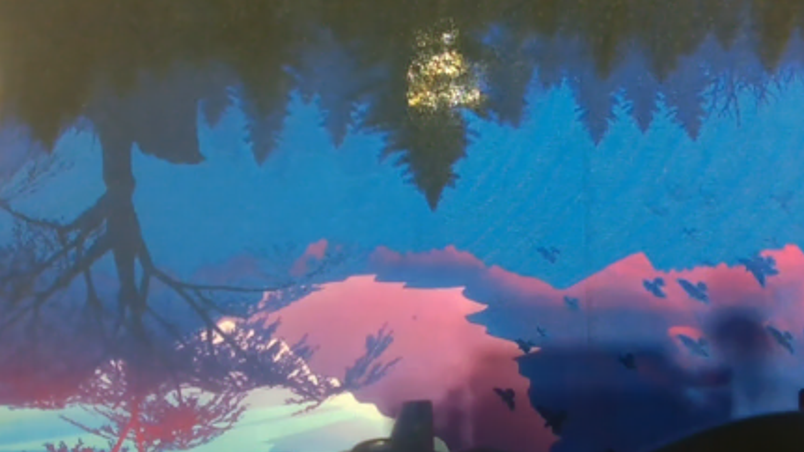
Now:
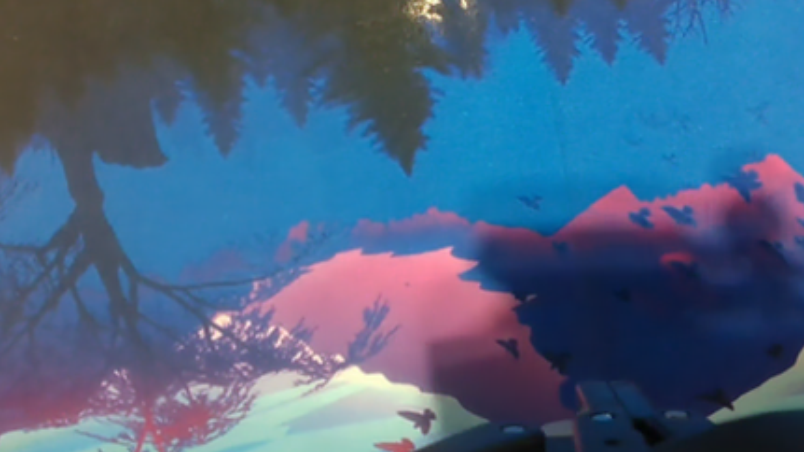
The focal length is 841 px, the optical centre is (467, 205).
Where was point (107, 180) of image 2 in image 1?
[141, 170]
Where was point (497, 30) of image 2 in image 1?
[539, 84]
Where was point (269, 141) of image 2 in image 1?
[304, 156]
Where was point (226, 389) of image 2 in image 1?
[217, 396]
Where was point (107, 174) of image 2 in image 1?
[142, 164]
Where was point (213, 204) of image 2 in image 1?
[239, 209]
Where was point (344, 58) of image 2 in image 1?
[389, 89]
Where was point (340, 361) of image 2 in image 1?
[335, 385]
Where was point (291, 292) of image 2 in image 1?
[299, 307]
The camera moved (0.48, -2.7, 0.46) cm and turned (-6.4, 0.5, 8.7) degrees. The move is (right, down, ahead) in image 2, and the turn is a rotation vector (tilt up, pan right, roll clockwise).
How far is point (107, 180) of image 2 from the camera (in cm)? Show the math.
Same point in image 1: (141, 170)
Lens distortion: small
Corrected for the turn = (141, 170) rotated by (6.4, -0.5, -8.7) degrees = (121, 126)
Shift in y = 126 - 180 = -54 px
Pixels from centre = 126 - 205 = -79 px
Depth = (focal length · move down - pixels from centre · move ahead) / shift = (841 · (-2.7) - (-79) · 0.46) / (-54) = (-2270.7 - (-36.34)) / (-54) = -2234.36 / (-54) = 41.4 cm
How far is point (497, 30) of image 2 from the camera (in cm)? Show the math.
Same point in image 1: (539, 84)
Lens distortion: small
Corrected for the turn = (539, 84) rotated by (6.4, -0.5, -8.7) degrees = (506, -23)
Shift in y = -23 - 30 = -53 px
Pixels from centre = -23 - 205 = -228 px
Depth = (focal length · move down - pixels from centre · move ahead) / shift = (841 · (-2.7) - (-228) · 0.46) / (-53) = (-2270.7 - (-104.88)) / (-53) = -2165.82 / (-53) = 40.9 cm
